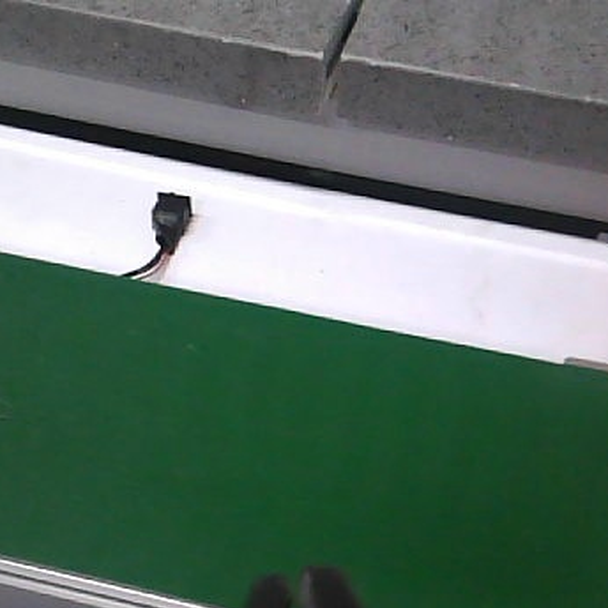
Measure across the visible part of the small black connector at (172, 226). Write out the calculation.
Real size ≈ 3.6 cm
Endpoints: (172, 193), (172, 253)
Size in pixels = 253 − 193 = 60 px
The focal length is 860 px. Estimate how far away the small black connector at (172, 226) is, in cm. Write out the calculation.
Distance = focal length × real size ÷ size in pixels = 860 × 3.6 ÷ 60 = 51.6 cm
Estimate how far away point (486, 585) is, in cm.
30.6
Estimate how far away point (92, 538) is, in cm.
31.4
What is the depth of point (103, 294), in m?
0.385
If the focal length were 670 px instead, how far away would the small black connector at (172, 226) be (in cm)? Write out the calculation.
Distance = focal length × real size ÷ size in pixels = 670 × 3.6 ÷ 60 = 40.2 cm
